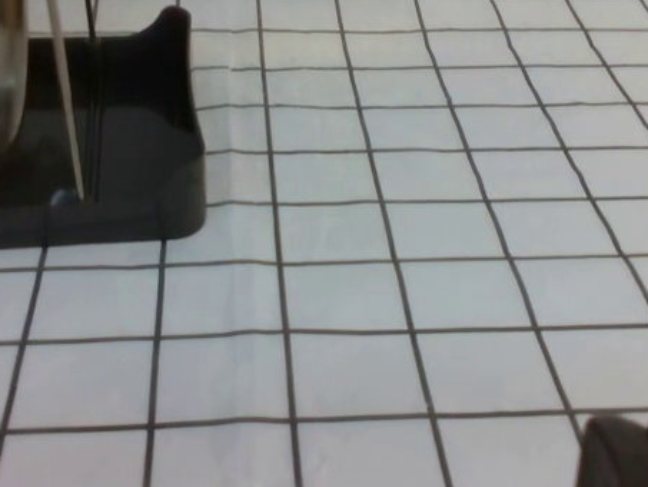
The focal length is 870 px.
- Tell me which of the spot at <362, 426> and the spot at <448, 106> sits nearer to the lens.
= spot at <362, 426>
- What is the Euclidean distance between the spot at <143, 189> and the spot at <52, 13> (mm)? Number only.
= 110
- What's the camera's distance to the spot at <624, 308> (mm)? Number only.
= 350
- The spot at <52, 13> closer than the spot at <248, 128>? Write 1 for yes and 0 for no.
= 1
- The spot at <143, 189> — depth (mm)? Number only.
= 391
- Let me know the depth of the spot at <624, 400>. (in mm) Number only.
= 316
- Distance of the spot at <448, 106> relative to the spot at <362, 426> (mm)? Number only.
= 212
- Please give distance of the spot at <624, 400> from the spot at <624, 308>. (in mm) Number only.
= 47
